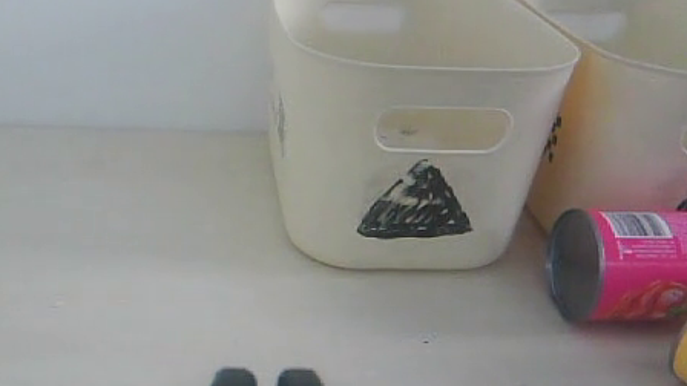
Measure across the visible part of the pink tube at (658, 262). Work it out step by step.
Physical size ≈ 6.2 cm
Endpoints: (658, 213), (658, 319)
Size in pixels = 319 − 213 = 106 px
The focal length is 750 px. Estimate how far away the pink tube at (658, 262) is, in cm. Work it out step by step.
Depth = focal length × physical size / size in pixels = 750 × 6.2 / 106 = 43.9 cm
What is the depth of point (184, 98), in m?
0.664
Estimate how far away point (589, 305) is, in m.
0.439
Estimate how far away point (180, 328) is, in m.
0.437
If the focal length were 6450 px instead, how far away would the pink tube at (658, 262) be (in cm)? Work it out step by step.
Depth = focal length × physical size / size in pixels = 6450 × 6.2 / 106 = 377.3 cm
